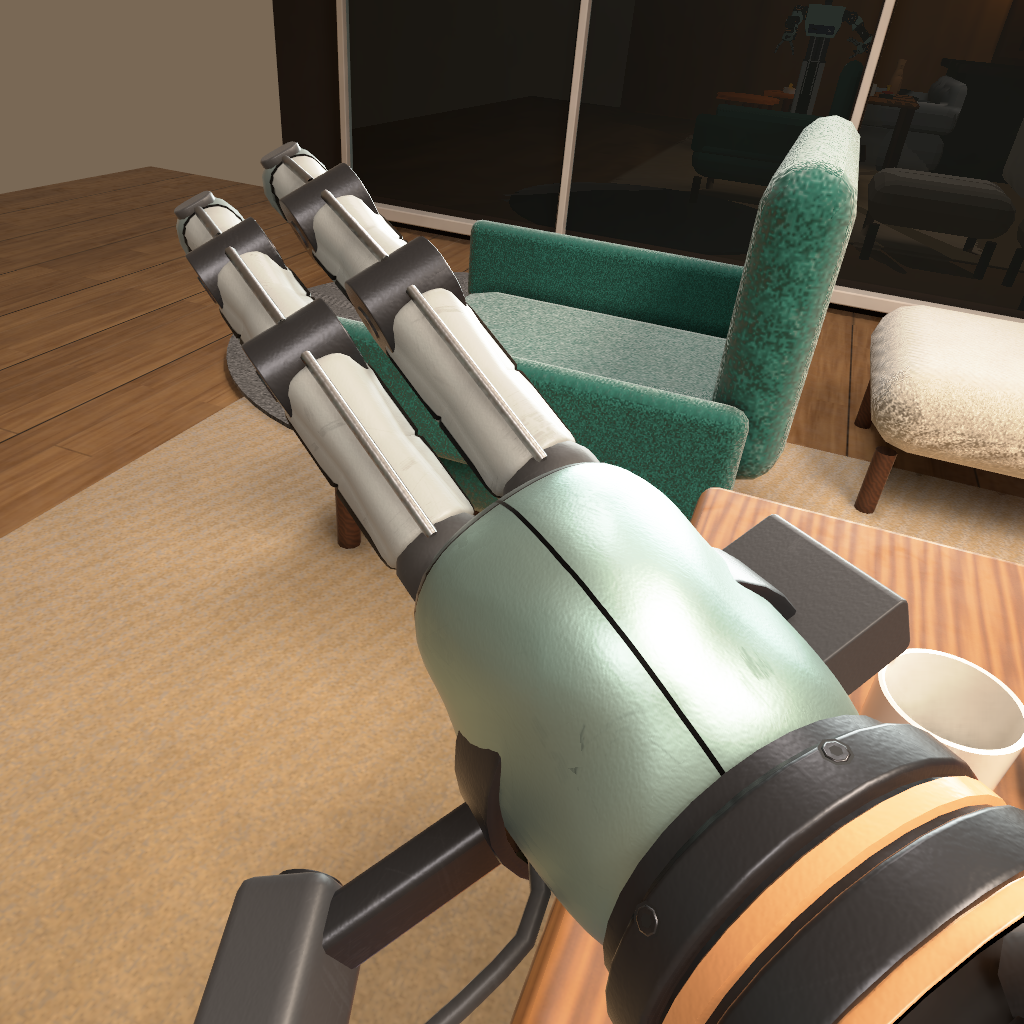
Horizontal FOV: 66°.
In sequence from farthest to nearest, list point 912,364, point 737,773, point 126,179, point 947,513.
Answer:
point 126,179, point 947,513, point 912,364, point 737,773

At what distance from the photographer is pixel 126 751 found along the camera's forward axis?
4.651 feet

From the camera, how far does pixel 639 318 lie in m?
2.315

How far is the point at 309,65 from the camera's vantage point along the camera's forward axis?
14.712ft

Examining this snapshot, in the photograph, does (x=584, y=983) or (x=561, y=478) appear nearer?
(x=561, y=478)

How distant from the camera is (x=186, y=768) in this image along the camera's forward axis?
139.8 centimetres

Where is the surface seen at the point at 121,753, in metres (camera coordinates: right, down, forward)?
(-0.706, 0.437, 1.413)

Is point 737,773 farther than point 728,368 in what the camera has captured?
No

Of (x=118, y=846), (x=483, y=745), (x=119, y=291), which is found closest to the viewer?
(x=483, y=745)

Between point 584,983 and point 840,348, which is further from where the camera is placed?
point 840,348

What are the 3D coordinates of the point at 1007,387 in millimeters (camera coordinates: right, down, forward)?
(1309, -329, 2066)

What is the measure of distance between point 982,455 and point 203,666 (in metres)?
2.017

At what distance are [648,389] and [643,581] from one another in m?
1.346

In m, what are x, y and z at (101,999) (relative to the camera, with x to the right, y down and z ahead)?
(-0.565, 0.671, 1.076)

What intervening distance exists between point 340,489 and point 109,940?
51.37 inches

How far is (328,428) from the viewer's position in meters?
0.141

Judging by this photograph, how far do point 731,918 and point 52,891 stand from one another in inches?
56.25

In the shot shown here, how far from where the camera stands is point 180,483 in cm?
216.7

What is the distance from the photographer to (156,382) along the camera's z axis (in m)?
2.728

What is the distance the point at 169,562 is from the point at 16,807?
2.233 ft

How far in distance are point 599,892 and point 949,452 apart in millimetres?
2355

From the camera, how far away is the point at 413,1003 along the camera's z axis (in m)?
1.105

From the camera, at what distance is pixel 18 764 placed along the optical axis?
1.376 meters
